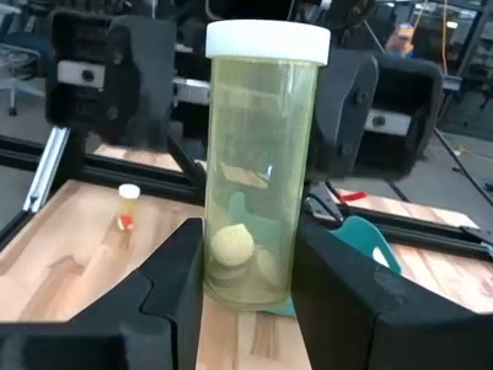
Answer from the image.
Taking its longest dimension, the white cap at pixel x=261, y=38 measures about 1 in.
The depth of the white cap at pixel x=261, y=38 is 3 in.
